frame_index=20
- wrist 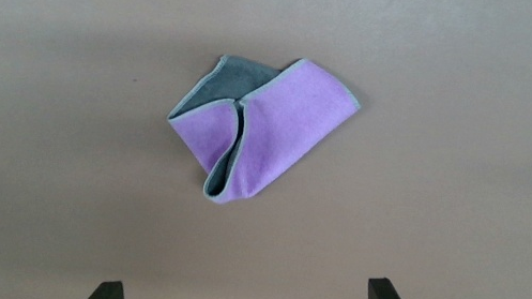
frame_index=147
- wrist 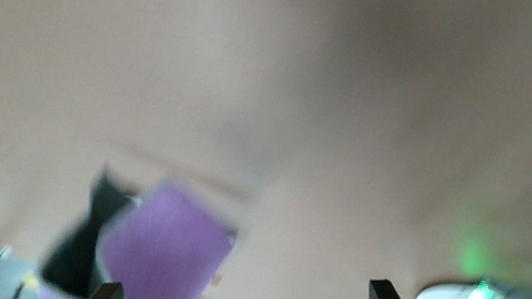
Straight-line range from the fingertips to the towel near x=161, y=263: 13.2 centimeters.
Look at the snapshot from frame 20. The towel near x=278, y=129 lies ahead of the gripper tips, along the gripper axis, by 29.3 centimeters.
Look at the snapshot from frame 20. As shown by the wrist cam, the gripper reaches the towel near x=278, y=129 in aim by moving up.
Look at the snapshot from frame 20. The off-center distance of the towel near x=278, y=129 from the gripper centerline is 1.7 centimeters right.
